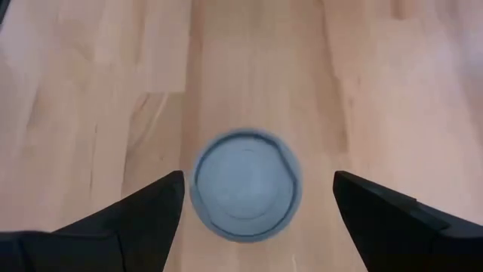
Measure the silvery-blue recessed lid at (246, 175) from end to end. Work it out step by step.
Real span ≈ 6.3 cm
Endpoints: (246, 129), (246, 241)
Span in pixels = 241 − 129 = 112 px
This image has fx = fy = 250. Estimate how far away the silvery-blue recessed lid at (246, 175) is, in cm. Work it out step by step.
Depth = focal length × real span ÷ span in pixels = 250 × 6.3 ÷ 112 = 14.1 cm
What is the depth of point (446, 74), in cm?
22.5
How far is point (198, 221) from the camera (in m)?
0.18
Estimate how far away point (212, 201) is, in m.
0.14
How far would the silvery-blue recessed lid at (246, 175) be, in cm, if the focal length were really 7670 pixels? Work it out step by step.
Depth = focal length × real span ÷ span in pixels = 7670 × 6.3 ÷ 112 = 431.4 cm
